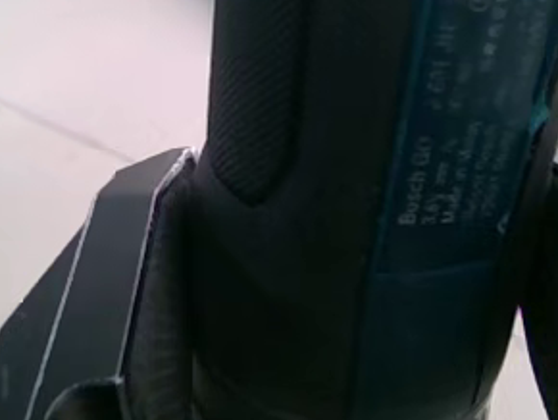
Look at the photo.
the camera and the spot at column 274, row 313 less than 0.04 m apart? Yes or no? No
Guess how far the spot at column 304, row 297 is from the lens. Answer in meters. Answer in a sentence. The depth of the spot at column 304, row 297 is 0.073 m.
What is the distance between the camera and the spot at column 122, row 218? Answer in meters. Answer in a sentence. Seen from the camera, the spot at column 122, row 218 lies at a depth of 0.075 m.
